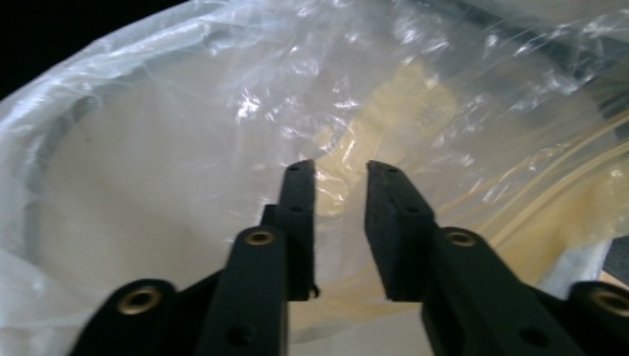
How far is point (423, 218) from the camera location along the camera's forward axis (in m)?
0.076

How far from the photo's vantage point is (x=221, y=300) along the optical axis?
0.180ft

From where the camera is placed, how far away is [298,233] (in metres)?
0.077

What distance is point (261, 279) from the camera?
2.36 inches

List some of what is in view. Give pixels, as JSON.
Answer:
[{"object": "liner bag", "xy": [91, 149]}]

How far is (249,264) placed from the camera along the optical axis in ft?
0.208

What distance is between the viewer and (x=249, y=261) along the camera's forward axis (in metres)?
0.064
